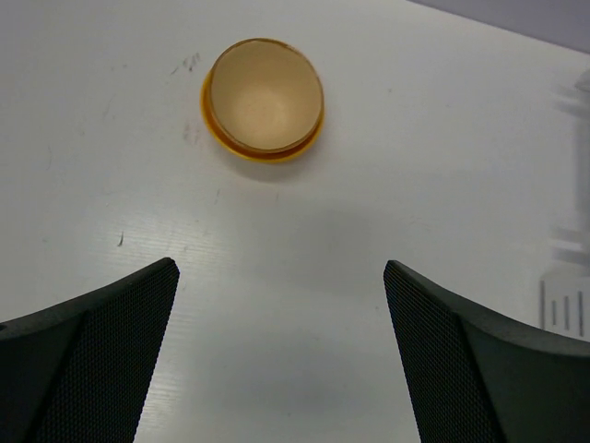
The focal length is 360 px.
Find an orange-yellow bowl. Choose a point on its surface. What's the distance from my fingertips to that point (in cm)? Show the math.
Where the fingertips would meet: at (279, 266), depth ≈ 14.9 cm
Orange-yellow bowl: at (264, 98), depth ≈ 39.4 cm
Ahead = object depth - fingertip depth = 39.4 - 14.9 = 24.5 cm
Right of the fingertips ≈ -2.6 cm
Down from the fingertips ≈ -15.5 cm
Total distance = √(ahead² + right² + down²) = √(24.5² + (-2.6)² + (-15.5)²) = 29.1 cm
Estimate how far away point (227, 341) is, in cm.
36.1
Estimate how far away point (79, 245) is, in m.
0.351
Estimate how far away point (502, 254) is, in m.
0.440
